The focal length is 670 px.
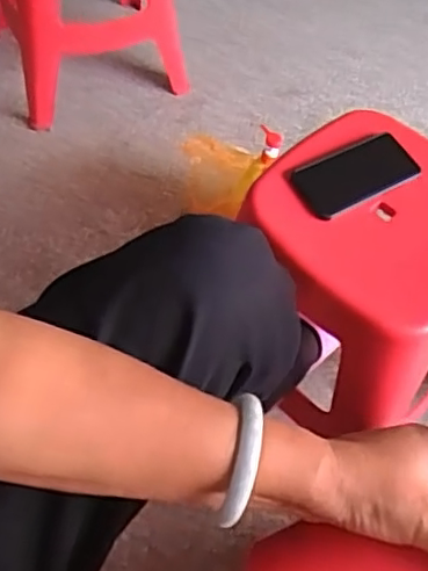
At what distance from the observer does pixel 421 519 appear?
42.7 centimetres

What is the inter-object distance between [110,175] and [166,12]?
0.368 meters

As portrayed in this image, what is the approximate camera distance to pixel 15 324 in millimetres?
391

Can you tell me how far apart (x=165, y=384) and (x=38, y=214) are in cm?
99.7

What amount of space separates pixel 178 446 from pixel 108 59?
4.410 ft

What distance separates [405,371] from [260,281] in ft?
0.908

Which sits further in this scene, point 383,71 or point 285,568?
point 383,71

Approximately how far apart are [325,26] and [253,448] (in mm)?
1447

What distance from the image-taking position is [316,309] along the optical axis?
778 millimetres

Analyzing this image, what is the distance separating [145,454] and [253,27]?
4.803 ft

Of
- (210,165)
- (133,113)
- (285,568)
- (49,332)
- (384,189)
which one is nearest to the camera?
(49,332)

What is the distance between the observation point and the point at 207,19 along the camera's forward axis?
167.9cm

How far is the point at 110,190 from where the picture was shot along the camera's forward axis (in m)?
1.358

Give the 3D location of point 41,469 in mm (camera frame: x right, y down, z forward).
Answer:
(-91, 94, 390)

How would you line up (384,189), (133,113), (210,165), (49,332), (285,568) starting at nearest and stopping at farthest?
(49,332) → (285,568) → (384,189) → (210,165) → (133,113)

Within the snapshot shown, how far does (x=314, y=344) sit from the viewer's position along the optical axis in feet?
3.008

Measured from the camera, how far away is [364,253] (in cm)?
77.2

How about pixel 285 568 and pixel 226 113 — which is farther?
pixel 226 113

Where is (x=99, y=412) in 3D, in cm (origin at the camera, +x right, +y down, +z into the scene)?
(-6.2, 6.6, 39.1)

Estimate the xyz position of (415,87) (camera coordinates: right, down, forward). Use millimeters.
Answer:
(490, -477, 1537)

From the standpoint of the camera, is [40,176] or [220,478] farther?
[40,176]

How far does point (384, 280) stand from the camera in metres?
0.756

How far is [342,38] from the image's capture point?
159.6cm
